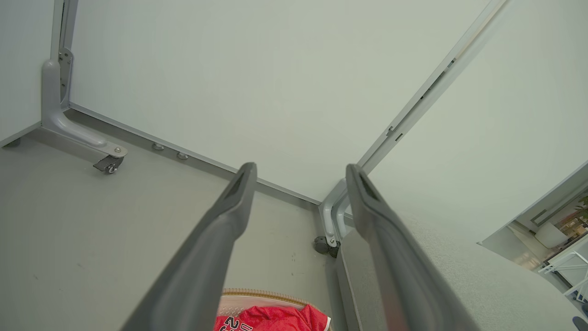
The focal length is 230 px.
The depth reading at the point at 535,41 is 0.674 m.
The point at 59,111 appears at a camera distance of 0.544 m.
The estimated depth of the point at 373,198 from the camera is 0.086 m.
